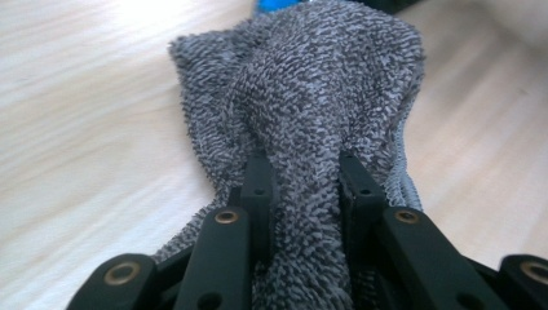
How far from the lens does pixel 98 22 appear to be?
0.14 meters

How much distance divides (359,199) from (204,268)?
0.129ft

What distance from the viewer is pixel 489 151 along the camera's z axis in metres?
0.15

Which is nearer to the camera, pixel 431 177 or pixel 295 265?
pixel 295 265

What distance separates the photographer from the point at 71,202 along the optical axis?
0.10m

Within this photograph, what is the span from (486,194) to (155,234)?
0.510 feet

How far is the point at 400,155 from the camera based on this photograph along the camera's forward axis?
10.5 cm

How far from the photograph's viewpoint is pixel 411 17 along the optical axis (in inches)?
7.26

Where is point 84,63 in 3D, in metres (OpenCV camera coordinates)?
(-0.086, -0.042, 0.126)

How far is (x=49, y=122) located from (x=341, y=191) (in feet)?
0.39

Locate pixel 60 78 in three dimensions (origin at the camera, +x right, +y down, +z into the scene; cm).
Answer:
(-9.4, -3.4, 12.2)

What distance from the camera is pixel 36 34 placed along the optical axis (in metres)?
0.13

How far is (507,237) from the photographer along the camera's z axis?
0.435ft

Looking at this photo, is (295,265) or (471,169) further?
(471,169)

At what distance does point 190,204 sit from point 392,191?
0.07 metres

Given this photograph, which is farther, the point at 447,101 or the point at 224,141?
the point at 447,101

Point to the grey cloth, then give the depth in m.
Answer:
[310,83], 0.083 m

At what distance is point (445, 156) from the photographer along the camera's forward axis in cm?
14.4
